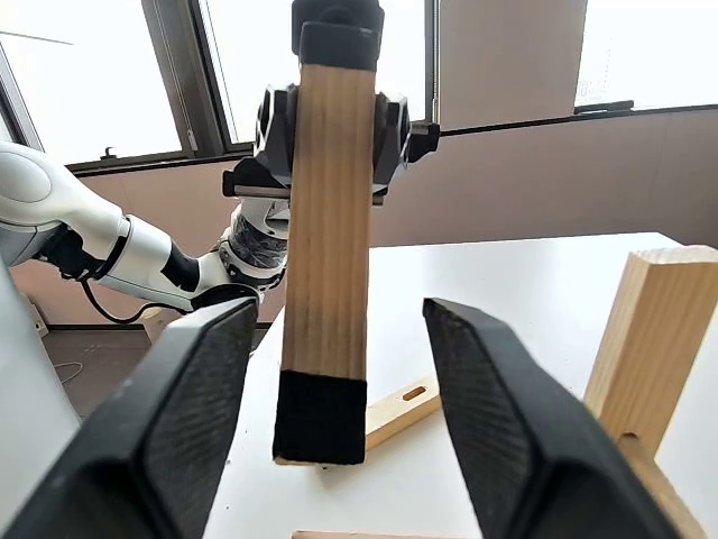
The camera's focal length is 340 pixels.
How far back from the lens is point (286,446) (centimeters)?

10.6cm, roughly.

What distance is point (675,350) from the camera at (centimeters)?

Looks like 15.6cm.

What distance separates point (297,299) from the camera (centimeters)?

Looks like 11.2cm.

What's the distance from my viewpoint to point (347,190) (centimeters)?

Depth: 12.4cm.

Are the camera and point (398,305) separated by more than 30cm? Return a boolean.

true

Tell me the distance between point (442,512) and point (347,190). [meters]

I'd say 0.283m.

